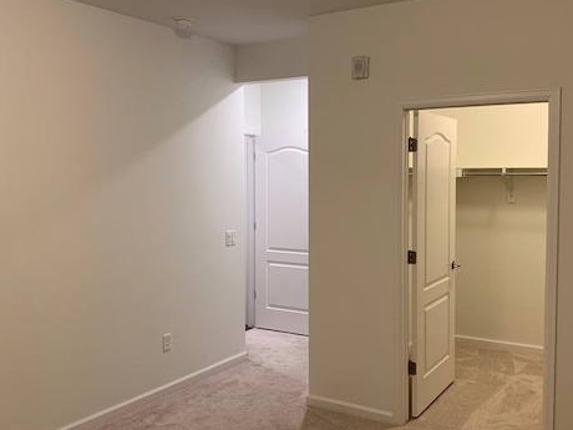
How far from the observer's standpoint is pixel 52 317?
3.45 metres

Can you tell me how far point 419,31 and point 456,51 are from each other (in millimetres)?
260

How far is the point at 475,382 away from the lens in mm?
4376

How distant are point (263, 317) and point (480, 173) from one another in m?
2.54

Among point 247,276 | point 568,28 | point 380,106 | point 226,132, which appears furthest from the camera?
point 247,276

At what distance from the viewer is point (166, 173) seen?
416cm

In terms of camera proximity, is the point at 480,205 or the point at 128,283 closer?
the point at 128,283

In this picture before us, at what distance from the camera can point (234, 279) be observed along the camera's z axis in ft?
15.9

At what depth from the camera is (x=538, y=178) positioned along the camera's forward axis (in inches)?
193

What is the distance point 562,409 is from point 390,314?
1058mm

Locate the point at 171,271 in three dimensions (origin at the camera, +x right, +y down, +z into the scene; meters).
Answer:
(-0.82, 0.40, 4.24)

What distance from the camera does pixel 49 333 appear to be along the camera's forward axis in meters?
3.44

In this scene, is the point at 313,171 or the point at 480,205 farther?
the point at 480,205

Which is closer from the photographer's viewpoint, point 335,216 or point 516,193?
point 335,216

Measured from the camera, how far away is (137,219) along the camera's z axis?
3.96 m

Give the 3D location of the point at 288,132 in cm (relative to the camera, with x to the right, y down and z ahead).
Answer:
(2, -79, 573)

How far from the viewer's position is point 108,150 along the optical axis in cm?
376

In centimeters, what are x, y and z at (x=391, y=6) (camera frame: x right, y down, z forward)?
(62, -123, 351)

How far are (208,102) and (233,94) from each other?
328 mm

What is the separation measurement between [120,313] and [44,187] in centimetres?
98

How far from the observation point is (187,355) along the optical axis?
4394mm

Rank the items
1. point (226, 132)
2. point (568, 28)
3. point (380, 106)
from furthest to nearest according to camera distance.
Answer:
1. point (226, 132)
2. point (380, 106)
3. point (568, 28)

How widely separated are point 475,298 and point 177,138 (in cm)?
295
